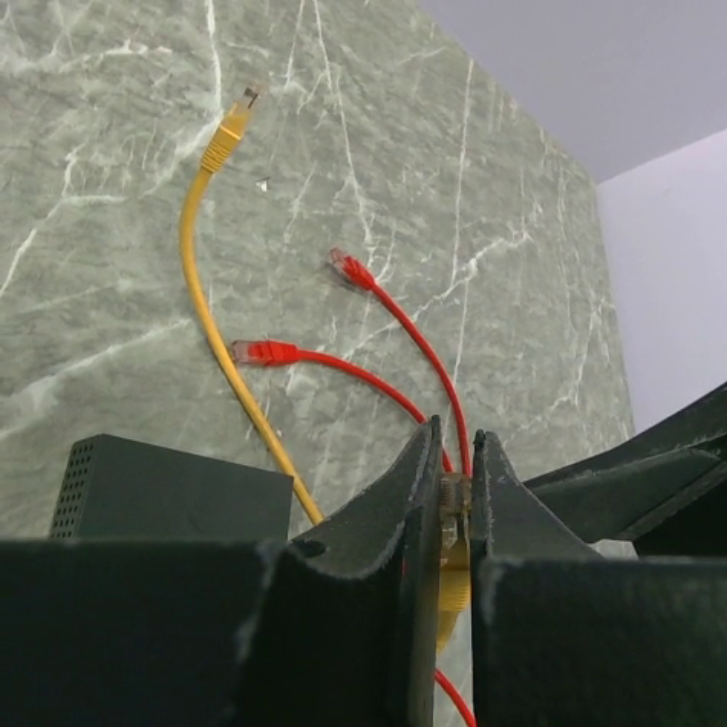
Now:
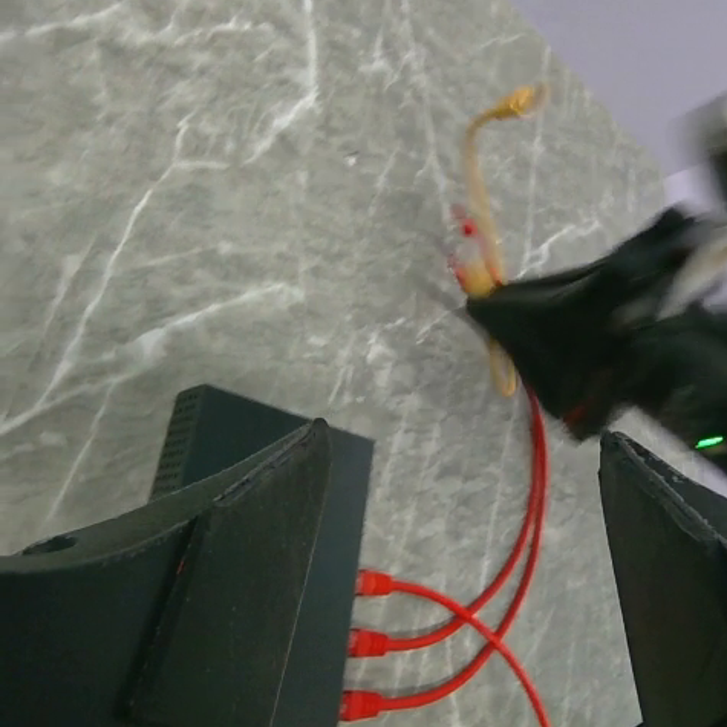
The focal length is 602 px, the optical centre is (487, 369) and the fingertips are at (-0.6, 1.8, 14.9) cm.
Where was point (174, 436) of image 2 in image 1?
[68, 490]
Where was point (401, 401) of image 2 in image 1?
[324, 431]
